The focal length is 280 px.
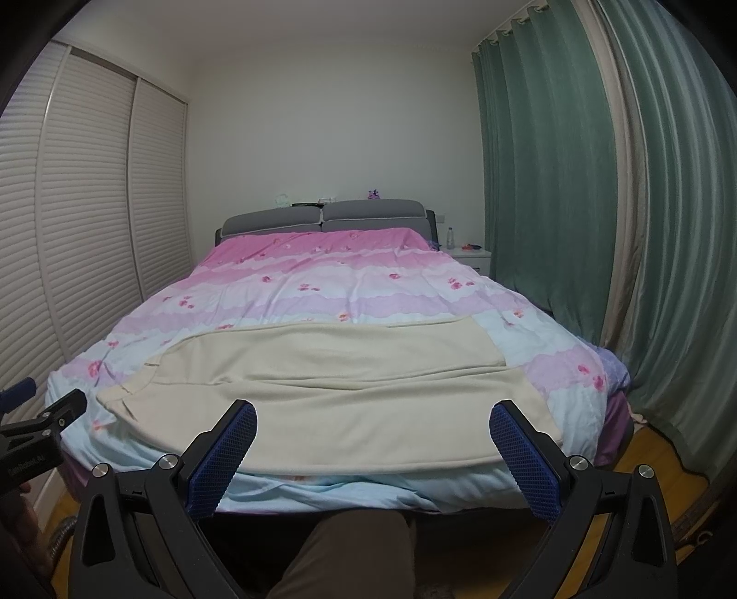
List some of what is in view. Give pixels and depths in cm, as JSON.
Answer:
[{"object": "white nightstand", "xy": [470, 256], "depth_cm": 247.7}]

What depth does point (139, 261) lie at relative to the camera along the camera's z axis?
5.177 ft

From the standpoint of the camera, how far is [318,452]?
418mm

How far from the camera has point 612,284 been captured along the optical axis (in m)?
1.08

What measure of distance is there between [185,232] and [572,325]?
10.870 feet

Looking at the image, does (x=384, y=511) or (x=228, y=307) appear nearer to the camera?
(x=384, y=511)

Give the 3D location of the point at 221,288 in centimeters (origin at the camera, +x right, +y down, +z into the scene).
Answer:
(-65.9, -12.8, 113.9)

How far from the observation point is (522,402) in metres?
0.50

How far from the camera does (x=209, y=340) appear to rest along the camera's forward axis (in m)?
0.71

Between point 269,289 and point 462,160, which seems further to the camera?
point 462,160

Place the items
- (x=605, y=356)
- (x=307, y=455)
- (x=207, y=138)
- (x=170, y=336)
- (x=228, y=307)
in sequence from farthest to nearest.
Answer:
(x=207, y=138), (x=228, y=307), (x=170, y=336), (x=605, y=356), (x=307, y=455)

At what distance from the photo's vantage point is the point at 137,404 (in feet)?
1.49

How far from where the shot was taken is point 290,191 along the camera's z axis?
2.35 metres

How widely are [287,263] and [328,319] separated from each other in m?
0.78

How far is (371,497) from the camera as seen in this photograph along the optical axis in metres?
0.34

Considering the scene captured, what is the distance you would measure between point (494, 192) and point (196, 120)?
297.9 cm

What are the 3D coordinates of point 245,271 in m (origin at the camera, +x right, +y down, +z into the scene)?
(-0.663, -0.245, 1.402)

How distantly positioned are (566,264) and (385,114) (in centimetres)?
201.2
